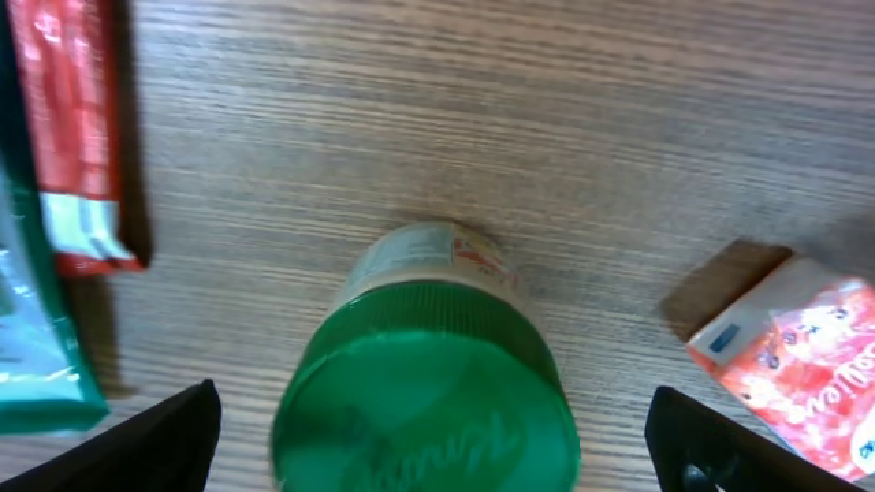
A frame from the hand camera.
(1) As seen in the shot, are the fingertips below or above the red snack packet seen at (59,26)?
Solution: below
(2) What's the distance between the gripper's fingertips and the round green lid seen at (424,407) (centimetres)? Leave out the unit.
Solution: 1.2
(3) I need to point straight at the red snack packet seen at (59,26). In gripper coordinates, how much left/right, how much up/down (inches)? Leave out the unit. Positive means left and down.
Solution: [+4.7, -3.0]
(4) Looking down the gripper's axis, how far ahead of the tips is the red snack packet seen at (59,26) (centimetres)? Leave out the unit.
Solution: 8.2
